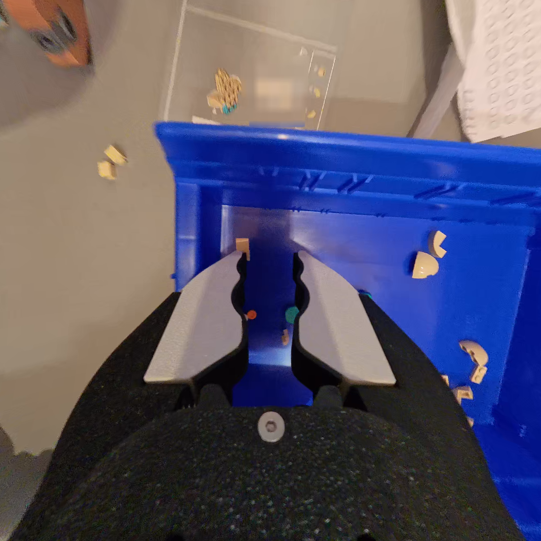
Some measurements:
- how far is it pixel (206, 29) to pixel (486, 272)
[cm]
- 29.5 centimetres
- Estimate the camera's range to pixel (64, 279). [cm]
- 19.5 centimetres
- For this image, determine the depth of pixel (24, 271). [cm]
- 19.3 centimetres
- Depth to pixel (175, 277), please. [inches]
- 5.7 inches
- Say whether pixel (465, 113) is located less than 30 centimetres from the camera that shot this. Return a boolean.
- true
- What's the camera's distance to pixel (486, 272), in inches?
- 7.7 inches
